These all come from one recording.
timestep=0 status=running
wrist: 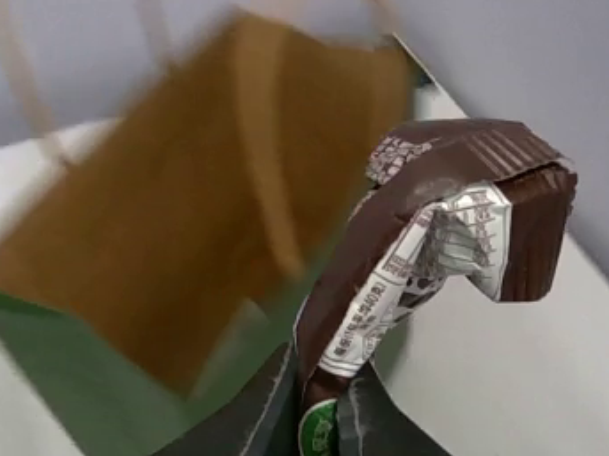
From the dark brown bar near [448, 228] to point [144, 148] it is 27.3 centimeters.
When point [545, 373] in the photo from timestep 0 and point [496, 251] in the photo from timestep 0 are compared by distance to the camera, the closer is point [496, 251] in the photo from timestep 0.
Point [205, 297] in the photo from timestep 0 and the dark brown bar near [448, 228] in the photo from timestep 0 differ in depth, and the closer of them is the dark brown bar near [448, 228] in the photo from timestep 0.
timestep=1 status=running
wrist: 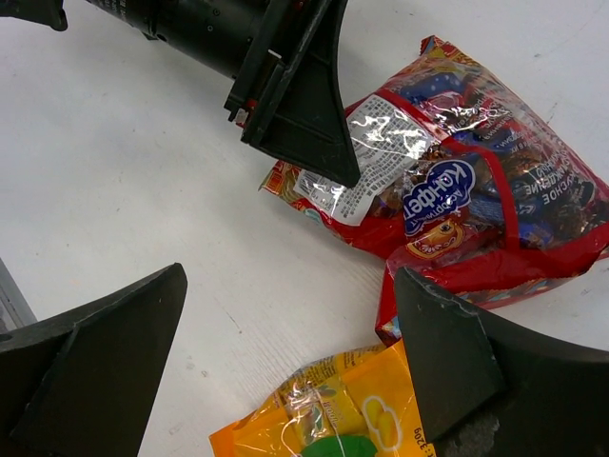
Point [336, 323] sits 31.4 centimeters from the camera.
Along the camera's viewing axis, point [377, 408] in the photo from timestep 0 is 10.3 centimeters out.
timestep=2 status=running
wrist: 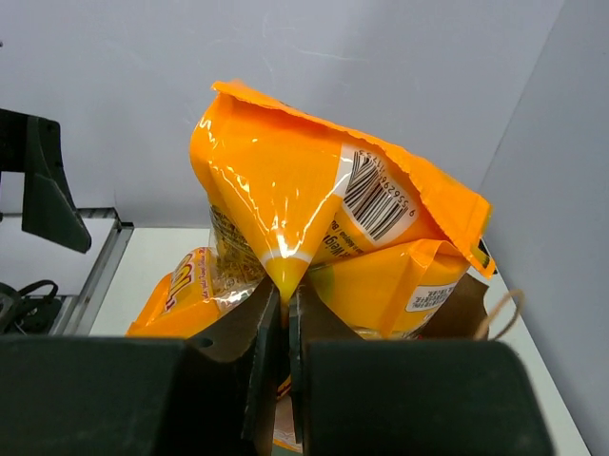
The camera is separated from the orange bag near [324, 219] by 12.3 centimeters.
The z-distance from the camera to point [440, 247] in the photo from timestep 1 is 25.1 centimeters.
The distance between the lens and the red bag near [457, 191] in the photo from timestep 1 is 23.8 centimeters.
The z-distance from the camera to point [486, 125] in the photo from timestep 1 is 25.8 centimeters.
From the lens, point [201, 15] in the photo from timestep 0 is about 77.9 centimeters away.
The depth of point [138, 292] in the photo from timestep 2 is 63.2 centimeters.
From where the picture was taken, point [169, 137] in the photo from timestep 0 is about 37.8 centimeters away.
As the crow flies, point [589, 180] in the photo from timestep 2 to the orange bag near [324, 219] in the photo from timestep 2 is 52.6 centimeters.
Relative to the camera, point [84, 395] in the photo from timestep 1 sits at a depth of 8.3 centimeters.
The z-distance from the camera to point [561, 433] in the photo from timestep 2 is 49.4 centimeters.
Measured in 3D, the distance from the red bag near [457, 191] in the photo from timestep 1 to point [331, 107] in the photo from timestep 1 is 9.6 centimeters.
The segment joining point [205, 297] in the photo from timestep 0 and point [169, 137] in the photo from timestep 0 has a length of 12.3 centimeters.
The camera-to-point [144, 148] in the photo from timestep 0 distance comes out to 36.3 centimeters.
